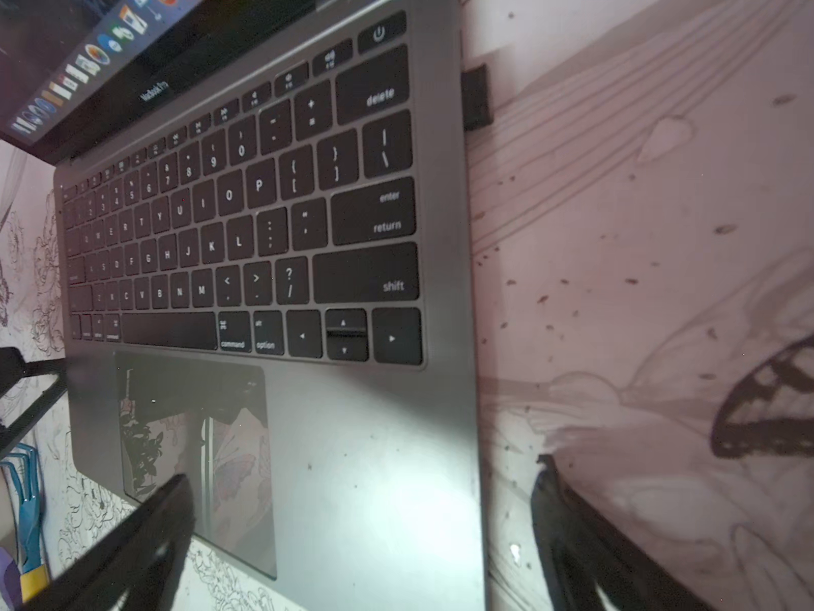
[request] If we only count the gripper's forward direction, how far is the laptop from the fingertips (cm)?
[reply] 2.4 cm
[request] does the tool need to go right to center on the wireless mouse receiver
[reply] Yes
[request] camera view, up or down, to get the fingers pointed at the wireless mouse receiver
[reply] Up
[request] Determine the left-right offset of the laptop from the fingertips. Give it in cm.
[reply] 0.2 cm to the left
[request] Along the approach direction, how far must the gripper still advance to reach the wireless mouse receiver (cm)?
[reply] 5.0 cm
